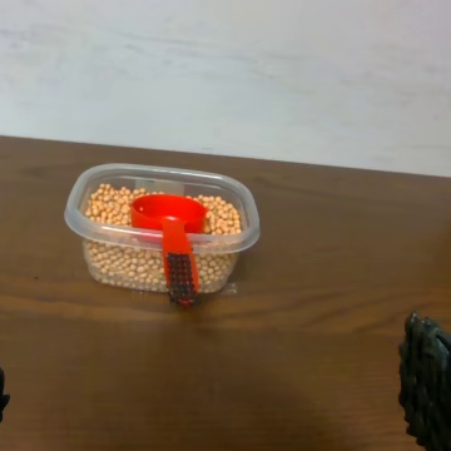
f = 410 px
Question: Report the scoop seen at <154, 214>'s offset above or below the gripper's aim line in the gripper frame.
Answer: 2.9 in down.

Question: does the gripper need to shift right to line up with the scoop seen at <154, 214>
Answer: No.

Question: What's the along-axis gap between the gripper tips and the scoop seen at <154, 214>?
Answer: 10.3 in.

